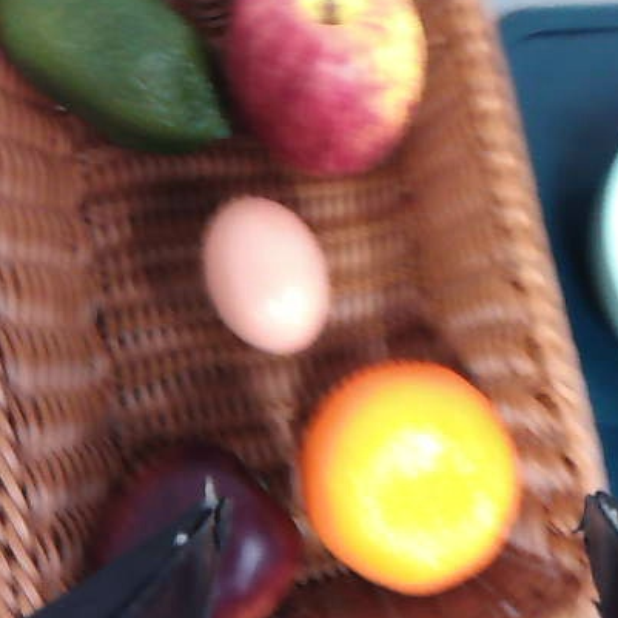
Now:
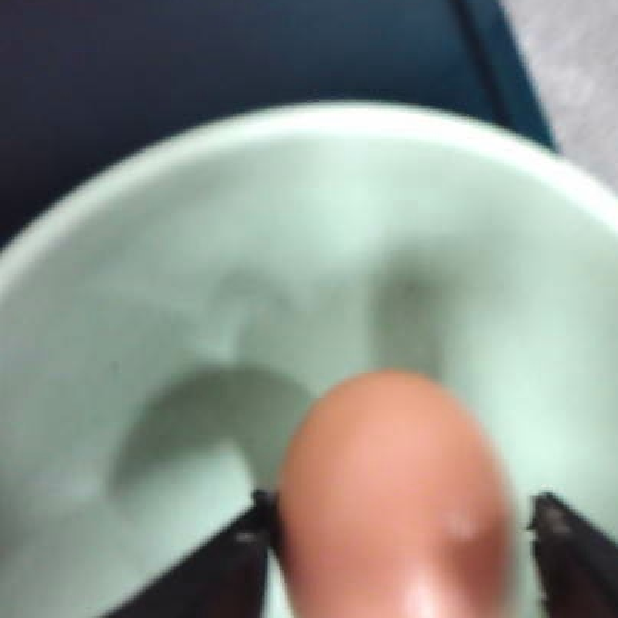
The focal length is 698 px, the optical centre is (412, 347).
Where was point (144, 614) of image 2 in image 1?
on the gripper
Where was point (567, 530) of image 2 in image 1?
on the gripper
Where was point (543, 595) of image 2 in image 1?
on the gripper
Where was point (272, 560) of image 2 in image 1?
on the gripper
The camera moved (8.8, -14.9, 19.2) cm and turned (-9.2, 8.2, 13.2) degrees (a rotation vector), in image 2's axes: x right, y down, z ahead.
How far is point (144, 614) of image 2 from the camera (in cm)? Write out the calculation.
Match in image 1: it moves with the camera, so can't triangulate
Depth ≈ 8.5 cm
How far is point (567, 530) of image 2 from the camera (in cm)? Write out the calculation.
Match in image 1: it moves with the camera, so can't triangulate
Depth ≈ 10.8 cm
